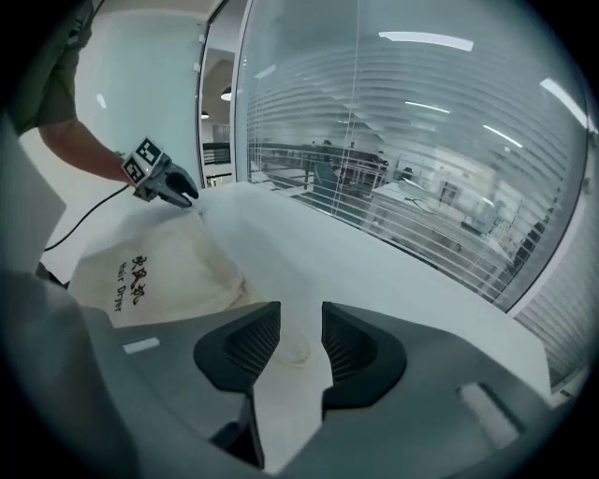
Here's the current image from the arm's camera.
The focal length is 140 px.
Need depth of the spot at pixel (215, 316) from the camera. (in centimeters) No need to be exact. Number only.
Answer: 6
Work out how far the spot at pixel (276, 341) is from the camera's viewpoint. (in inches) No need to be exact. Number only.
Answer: 4
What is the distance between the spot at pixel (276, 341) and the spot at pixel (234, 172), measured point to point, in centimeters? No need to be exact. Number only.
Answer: 71
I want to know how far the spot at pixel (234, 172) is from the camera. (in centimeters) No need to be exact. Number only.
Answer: 61
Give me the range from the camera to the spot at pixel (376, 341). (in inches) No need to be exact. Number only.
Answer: 2
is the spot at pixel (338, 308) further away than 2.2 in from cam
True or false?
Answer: True.
